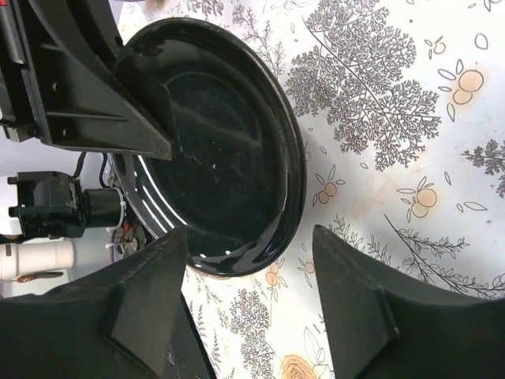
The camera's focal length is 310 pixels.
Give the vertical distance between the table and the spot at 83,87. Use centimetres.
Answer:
13.2
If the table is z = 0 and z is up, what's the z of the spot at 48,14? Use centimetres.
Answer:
15.3
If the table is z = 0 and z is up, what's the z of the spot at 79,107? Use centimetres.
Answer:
13.2
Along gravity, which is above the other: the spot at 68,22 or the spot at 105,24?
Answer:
spot at 68,22
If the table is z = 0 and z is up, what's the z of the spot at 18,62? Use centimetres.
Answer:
16.3
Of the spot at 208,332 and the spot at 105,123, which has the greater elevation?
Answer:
spot at 105,123
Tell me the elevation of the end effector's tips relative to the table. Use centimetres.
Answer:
8.0
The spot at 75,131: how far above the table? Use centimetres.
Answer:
13.2
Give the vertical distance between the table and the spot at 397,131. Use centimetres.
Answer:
0.0
